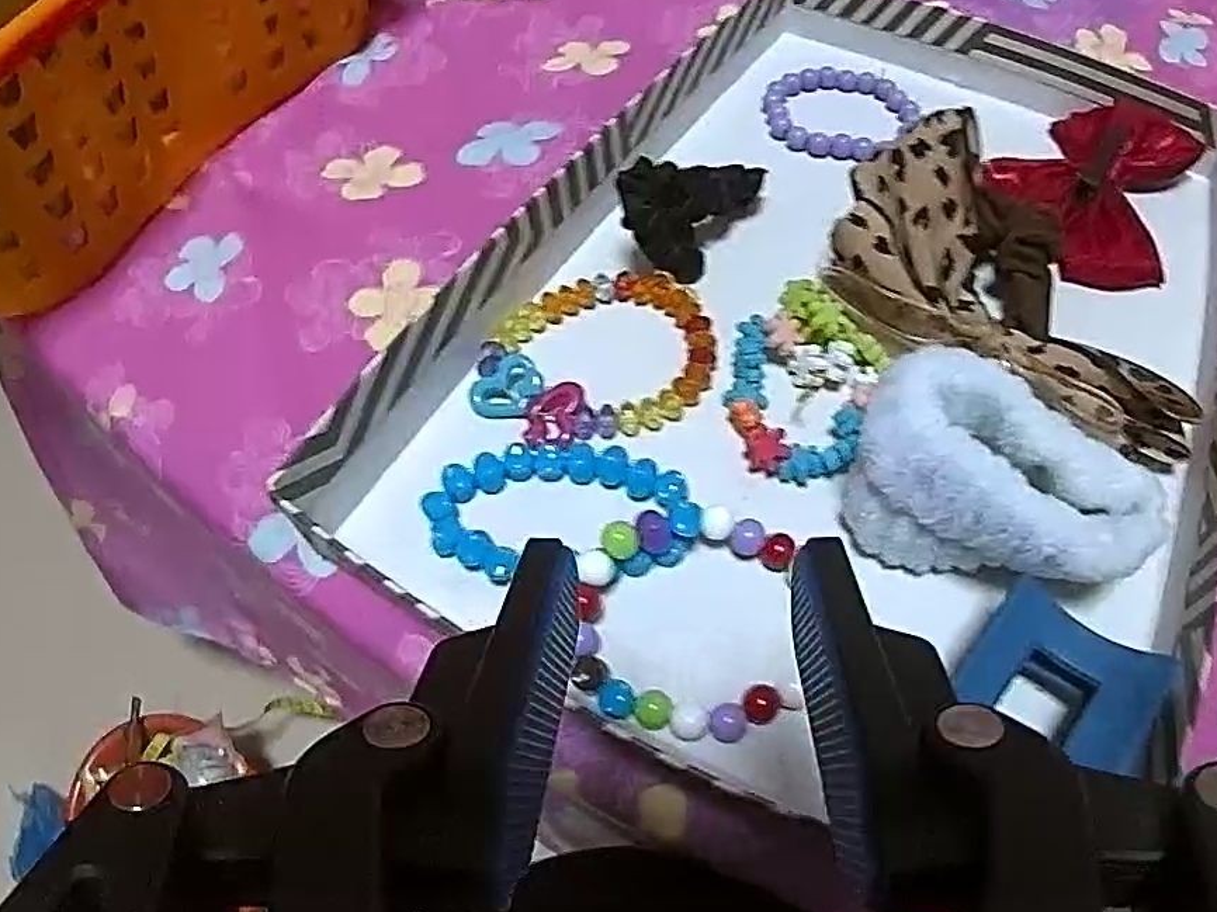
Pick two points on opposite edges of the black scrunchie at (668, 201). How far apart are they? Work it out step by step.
Real span ~ 3.9 cm
Opposite edges: (684, 283), (691, 166)
Span in pixels = sqrt((691 - 684)**2 + (283 - 166)**2) = 117 px
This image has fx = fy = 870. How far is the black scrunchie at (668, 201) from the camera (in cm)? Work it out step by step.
Distance from the camera = focal length * real span / span in pixels = 870 * 3.9 / 117 = 29.0 cm
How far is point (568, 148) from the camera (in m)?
0.346
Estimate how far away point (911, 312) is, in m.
0.257
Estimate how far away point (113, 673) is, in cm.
60.4
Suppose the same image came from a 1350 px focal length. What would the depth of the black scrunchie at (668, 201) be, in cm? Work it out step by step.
Distance from the camera = focal length * real span / span in pixels = 1350 * 3.9 / 117 = 45.0 cm
